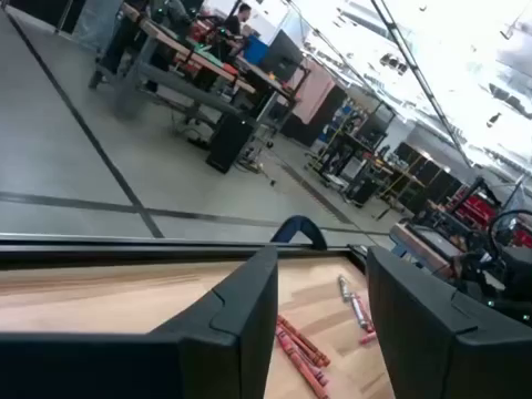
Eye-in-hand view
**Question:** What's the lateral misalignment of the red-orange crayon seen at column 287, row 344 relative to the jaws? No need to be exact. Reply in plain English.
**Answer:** The left-right offset of the red-orange crayon seen at column 287, row 344 with respect to the end effector is 0.02 m left.

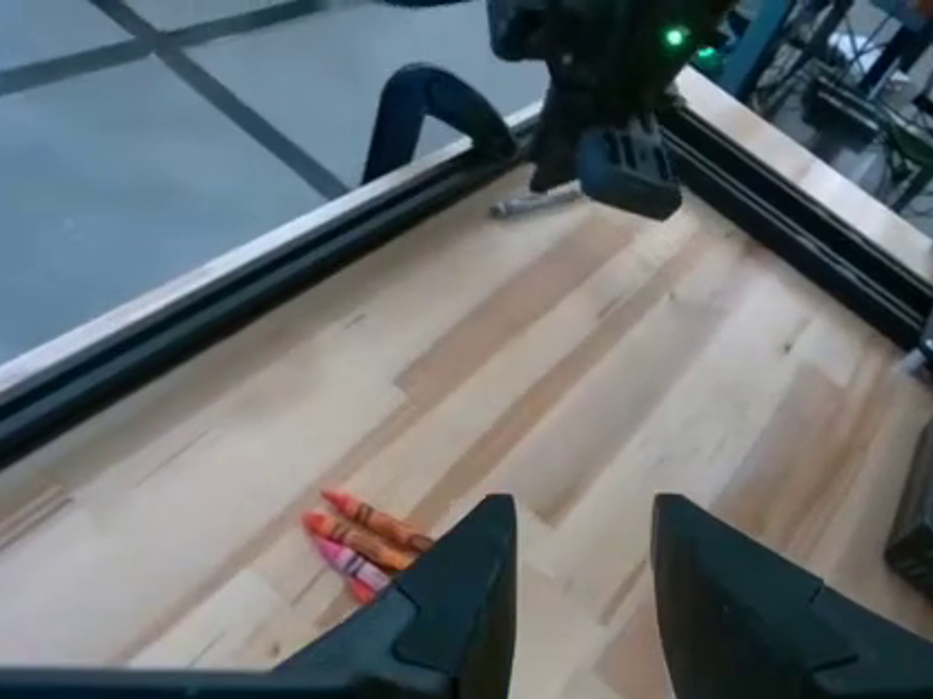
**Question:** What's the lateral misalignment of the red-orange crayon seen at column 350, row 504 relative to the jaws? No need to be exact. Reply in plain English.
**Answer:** The left-right offset of the red-orange crayon seen at column 350, row 504 with respect to the end effector is 0.09 m left.

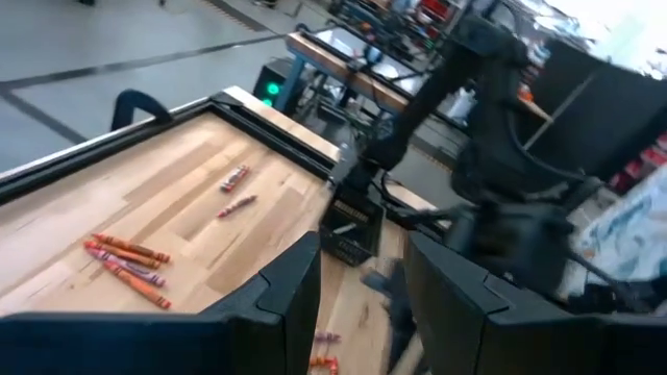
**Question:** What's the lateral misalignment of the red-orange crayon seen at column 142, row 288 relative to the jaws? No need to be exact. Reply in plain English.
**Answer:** The left-right offset of the red-orange crayon seen at column 142, row 288 with respect to the end effector is 0.23 m left.

